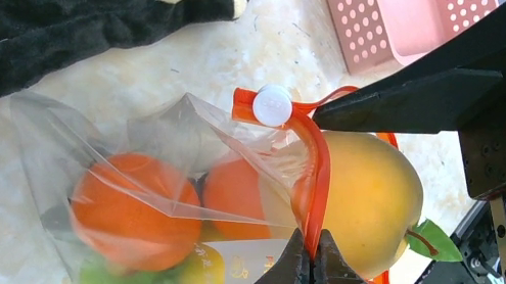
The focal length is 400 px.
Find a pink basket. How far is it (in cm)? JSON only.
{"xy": [399, 1], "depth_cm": 52.4}
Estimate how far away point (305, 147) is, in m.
0.17
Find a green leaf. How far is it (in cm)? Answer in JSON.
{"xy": [427, 229], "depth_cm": 18.4}
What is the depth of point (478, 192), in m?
0.19
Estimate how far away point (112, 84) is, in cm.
33.7
